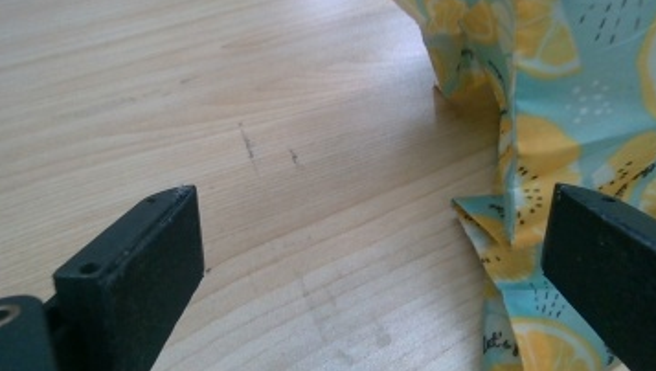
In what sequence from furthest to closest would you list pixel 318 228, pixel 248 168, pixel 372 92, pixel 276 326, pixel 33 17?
pixel 33 17 → pixel 372 92 → pixel 248 168 → pixel 318 228 → pixel 276 326

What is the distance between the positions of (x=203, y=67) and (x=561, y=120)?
0.698ft

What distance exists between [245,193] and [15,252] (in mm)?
107

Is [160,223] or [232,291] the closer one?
[160,223]

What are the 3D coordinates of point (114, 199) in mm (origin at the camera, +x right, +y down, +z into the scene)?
(-106, 7, 198)

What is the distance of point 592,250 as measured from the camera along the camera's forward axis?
0.080 metres

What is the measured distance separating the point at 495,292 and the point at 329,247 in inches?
2.72

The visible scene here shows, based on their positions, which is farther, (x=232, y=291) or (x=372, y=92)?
(x=372, y=92)

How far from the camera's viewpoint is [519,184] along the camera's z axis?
0.499 feet

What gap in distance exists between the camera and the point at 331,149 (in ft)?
0.698

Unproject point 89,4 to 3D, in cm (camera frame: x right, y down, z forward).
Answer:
(-19.6, -14.9, 32.1)

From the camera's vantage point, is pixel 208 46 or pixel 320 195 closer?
pixel 320 195

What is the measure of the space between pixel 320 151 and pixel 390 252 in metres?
0.068

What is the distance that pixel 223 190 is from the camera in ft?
0.653

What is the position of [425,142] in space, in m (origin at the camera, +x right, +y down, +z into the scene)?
(0.052, -0.023, 0.214)

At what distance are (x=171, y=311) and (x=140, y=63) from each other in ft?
0.774

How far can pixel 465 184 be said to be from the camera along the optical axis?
0.644 feet

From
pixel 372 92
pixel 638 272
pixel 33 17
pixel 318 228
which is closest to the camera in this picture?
pixel 638 272

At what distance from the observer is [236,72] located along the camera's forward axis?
258 millimetres

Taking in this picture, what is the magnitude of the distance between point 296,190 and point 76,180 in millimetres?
116

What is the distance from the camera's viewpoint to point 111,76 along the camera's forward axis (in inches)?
10.22

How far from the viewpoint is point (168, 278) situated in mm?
80

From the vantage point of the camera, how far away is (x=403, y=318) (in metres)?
0.157
